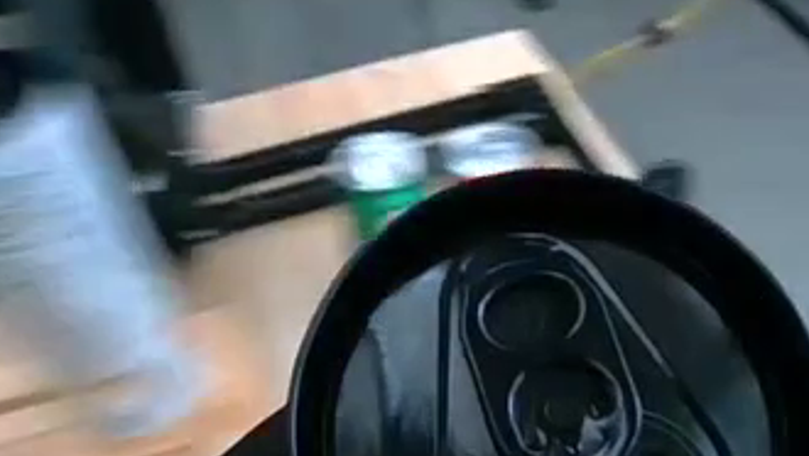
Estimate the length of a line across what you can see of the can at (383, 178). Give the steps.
Actual size ≈ 5.4 cm
Edges: (347, 193), (424, 162)
Apparent size = √((424 − 347)² + (193 − 162)²) = 83 px
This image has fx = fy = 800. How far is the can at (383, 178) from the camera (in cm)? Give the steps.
Distance from the camera = focal length × actual size / apparent size = 800 × 5.4 / 83 = 52.0 cm
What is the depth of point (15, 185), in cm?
23.2
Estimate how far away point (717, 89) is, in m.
2.139
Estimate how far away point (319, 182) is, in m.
0.677
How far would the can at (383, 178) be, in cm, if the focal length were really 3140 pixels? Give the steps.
Distance from the camera = focal length × actual size / apparent size = 3140 × 5.4 / 83 = 204.3 cm
